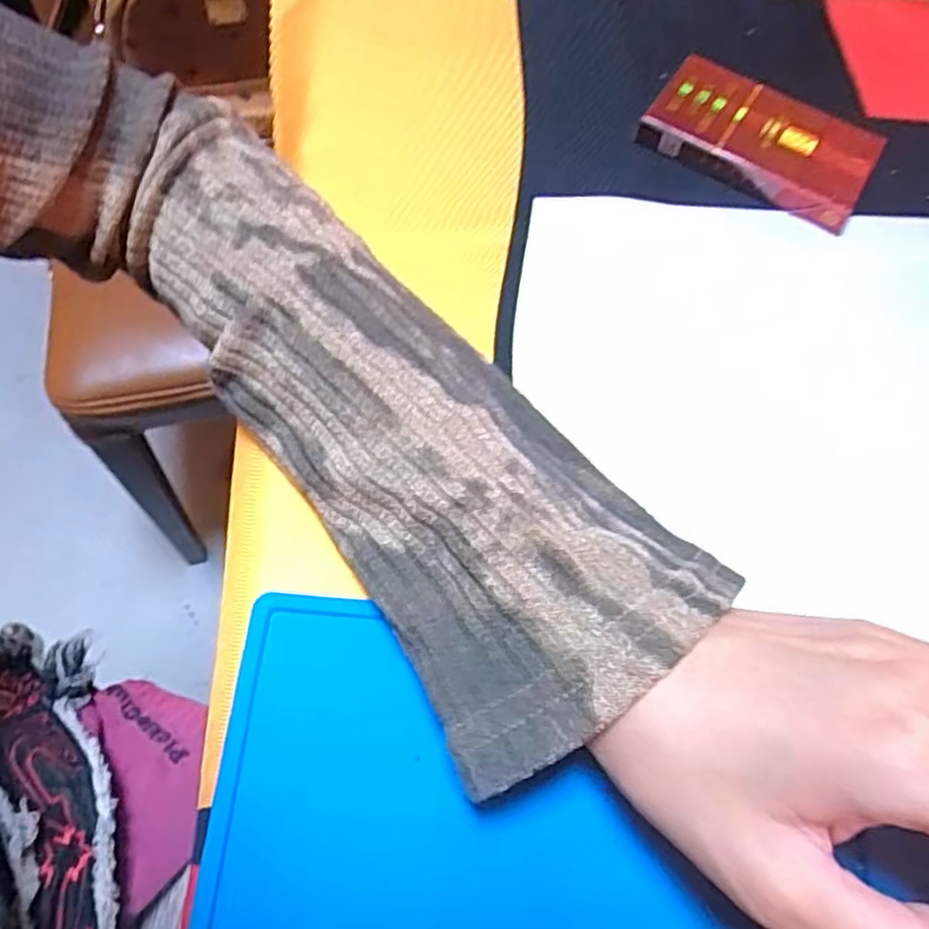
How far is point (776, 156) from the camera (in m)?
0.334
